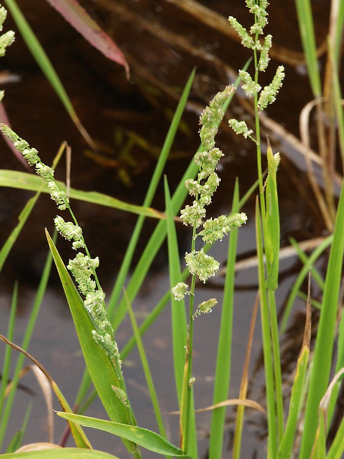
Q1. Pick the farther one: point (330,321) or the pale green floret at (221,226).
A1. Point (330,321)

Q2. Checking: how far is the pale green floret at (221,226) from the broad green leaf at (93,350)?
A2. 7.1 centimeters

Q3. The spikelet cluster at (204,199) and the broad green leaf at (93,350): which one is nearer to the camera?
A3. The spikelet cluster

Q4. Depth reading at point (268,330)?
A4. 33.5 centimeters

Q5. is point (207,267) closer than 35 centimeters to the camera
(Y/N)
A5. Y

